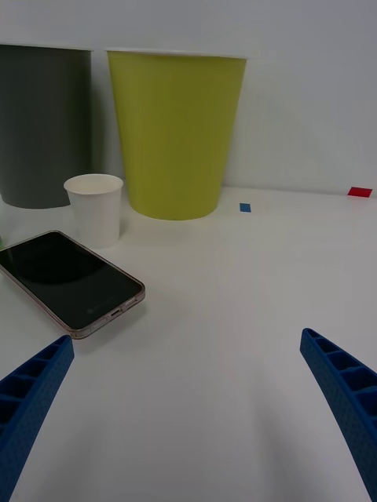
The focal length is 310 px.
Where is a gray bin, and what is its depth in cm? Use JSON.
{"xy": [45, 107], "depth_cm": 42.7}
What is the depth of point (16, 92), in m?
0.403
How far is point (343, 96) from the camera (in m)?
0.536
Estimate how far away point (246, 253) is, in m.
0.419
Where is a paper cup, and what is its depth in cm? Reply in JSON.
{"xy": [96, 206], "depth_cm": 36.8}
